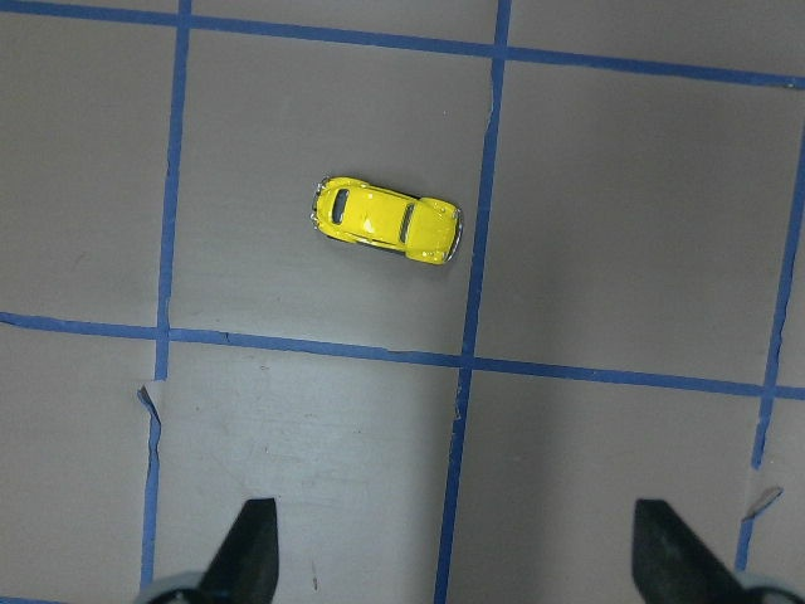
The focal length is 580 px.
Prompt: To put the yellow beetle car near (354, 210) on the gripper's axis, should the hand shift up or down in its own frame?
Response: up

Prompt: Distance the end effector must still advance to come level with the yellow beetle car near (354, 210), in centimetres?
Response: 27.7 cm

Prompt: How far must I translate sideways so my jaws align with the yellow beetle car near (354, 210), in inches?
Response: left by 2.0 in

